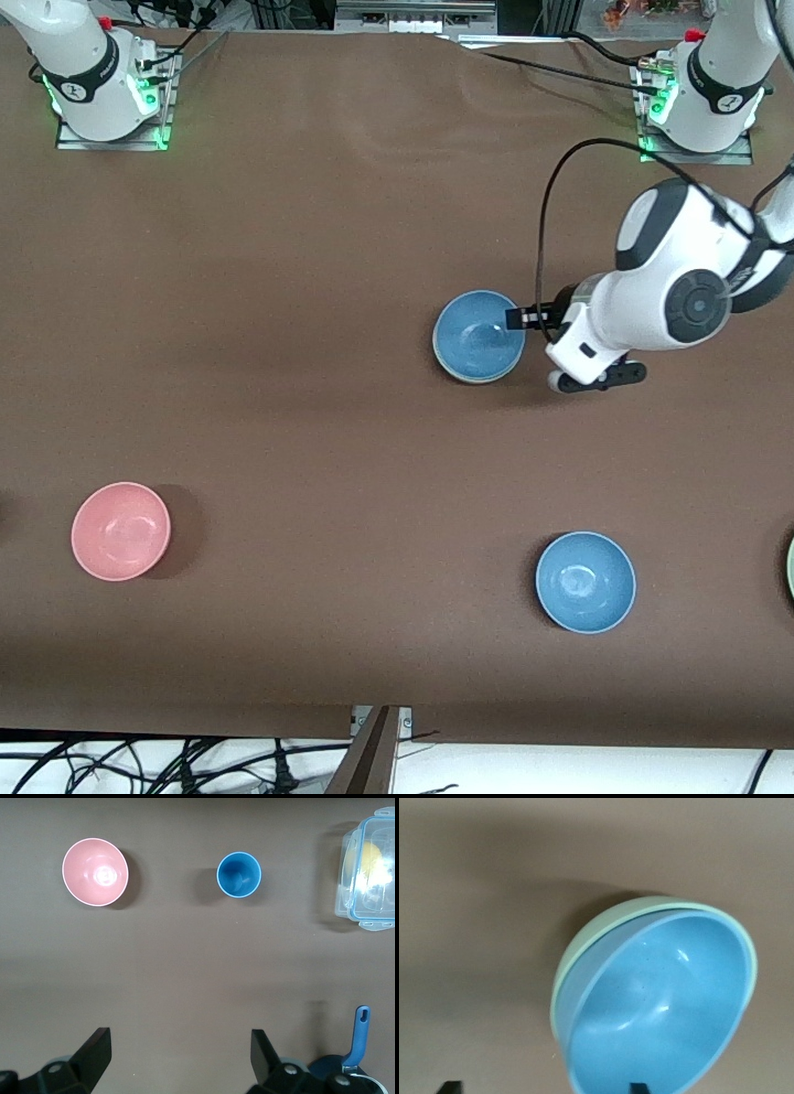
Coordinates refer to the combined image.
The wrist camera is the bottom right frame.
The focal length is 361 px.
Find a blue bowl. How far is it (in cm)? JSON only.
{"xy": [662, 1012], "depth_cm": 26.9}
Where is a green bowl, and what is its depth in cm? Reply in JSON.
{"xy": [575, 957], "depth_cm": 21.8}
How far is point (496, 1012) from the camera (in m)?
0.282
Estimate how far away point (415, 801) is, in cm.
19.7
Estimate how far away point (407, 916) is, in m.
0.229
